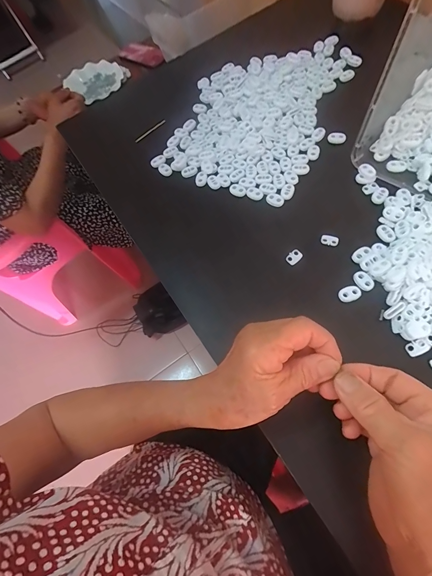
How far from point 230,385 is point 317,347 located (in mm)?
72

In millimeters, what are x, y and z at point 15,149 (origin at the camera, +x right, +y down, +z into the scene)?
(-690, -477, 1008)

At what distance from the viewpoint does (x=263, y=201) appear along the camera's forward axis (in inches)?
14.72

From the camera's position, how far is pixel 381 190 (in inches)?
13.76

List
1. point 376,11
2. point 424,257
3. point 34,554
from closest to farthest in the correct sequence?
point 34,554 < point 424,257 < point 376,11

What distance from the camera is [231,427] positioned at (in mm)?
227

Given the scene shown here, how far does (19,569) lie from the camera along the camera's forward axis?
182mm

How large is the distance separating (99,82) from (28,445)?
3.496 ft

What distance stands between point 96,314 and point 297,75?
107.1 cm

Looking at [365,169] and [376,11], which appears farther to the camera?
[376,11]

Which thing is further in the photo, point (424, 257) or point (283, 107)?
point (283, 107)

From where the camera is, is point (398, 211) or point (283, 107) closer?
point (398, 211)

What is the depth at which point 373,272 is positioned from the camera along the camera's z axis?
0.302 m

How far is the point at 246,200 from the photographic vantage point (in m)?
0.380

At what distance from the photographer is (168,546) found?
0.776 feet

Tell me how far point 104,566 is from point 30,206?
29.23 inches

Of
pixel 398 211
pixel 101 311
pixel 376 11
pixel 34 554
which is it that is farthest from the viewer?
pixel 101 311

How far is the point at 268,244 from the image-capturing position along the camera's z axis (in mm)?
379

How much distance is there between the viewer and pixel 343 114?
1.317 feet

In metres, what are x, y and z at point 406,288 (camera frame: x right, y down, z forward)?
(0.186, 0.001, 0.287)

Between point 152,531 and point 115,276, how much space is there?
93.6 cm

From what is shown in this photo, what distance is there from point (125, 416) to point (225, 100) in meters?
0.453

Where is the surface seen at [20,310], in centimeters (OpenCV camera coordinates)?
(-74.8, 8.4, 111.7)
